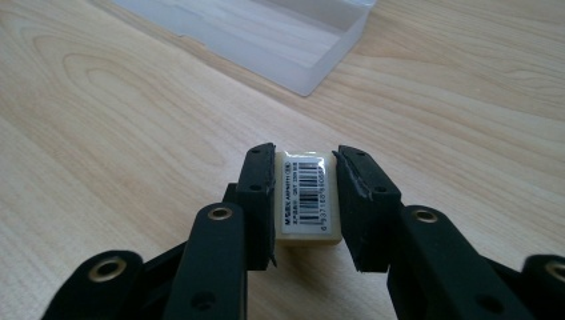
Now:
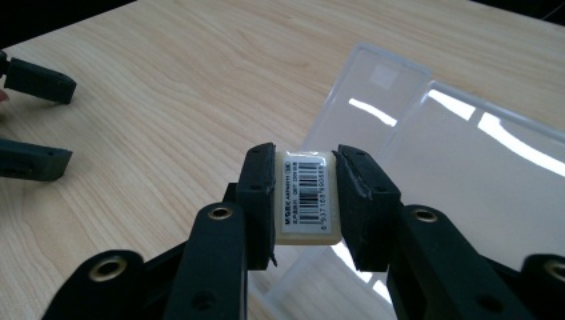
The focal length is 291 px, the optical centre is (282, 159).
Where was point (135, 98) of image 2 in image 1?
out of view
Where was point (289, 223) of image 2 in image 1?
moved
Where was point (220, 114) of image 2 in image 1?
out of view
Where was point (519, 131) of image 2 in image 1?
out of view
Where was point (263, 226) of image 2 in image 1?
on the gripper
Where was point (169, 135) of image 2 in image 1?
out of view
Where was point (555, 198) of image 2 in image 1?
out of view
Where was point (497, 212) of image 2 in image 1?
out of view
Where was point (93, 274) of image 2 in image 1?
on the gripper
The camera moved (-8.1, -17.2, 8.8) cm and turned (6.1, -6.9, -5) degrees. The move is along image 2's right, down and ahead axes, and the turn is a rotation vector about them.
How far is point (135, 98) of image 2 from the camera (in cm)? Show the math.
Same point in image 1: out of view, so can't triangulate
Depth ≈ 24.4 cm
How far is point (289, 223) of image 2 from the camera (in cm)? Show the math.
Same point in image 1: it moved, so can't triangulate
Depth ≈ 9.1 cm
